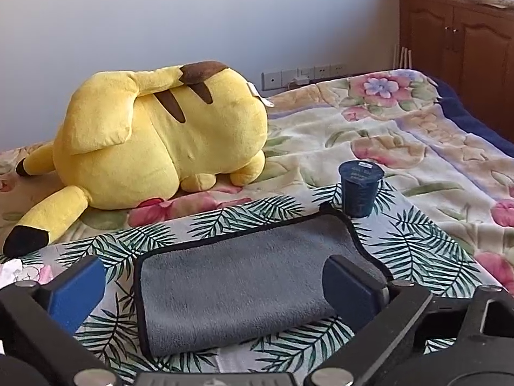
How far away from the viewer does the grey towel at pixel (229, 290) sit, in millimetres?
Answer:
463 mm.
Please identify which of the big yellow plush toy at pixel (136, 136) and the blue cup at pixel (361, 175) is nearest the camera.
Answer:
The blue cup.
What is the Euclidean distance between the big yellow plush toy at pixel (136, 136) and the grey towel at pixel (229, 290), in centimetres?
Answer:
31.1 cm.
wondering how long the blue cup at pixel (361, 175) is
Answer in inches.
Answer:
3.4 in.
